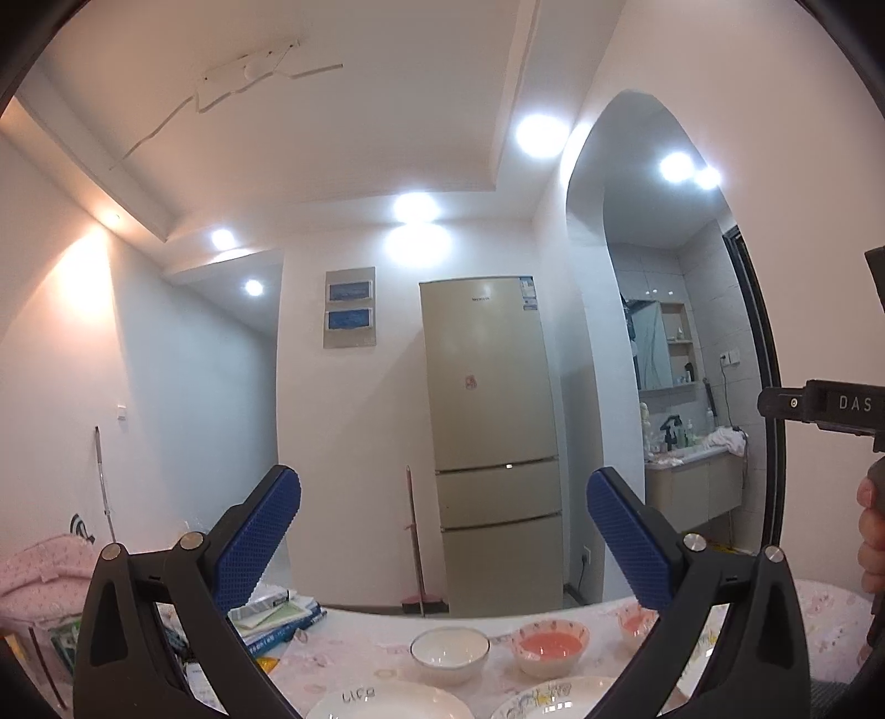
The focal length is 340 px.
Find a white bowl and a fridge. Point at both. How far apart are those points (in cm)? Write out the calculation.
White bowl: at (449, 655), depth ≈ 38.7 cm
Fridge: at (496, 460), depth ≈ 133.3 cm
Difference across the image ≈ 22.3 cm
Depth difference = 133.3 - 38.7 = 94.6 cm
Straight-line distance = √(difference across the image² + depth difference²) = √(22.3² + 94.6²) = 97.2 cm
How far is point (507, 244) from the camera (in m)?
2.088
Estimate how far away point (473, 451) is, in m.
1.341
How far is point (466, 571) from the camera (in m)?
1.237
